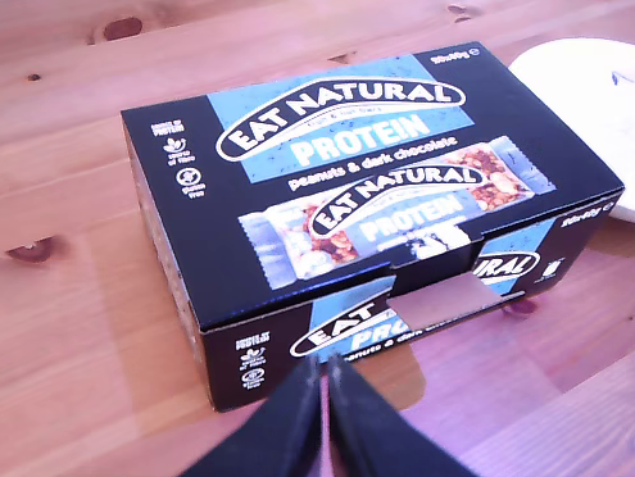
> How far apart are the carton box at (375, 189) and the point at (352, 466) in real space, point to point?
~20.7 cm.
> need distance the point at (417, 132) to the point at (313, 203)
~7.9 cm.
> Compute the norm of the vector from the point at (367, 116) to the point at (257, 366).
~14.9 cm.
> Answer this for the image: the point at (417, 132) closer to the camera than the point at (370, 227)? True or false?
False.
> Can you measure the point at (311, 77) to the point at (370, 227)?
~11.5 cm.
> Need the farther of the point at (313, 203) and the point at (311, 77) from the camera.
The point at (311, 77).
> is the carton box at (375, 189) behind the point at (352, 466) depth-wise
True or false?
True.
> Which has the larger depth value, the point at (257, 366) or the point at (367, 116)?
The point at (367, 116).
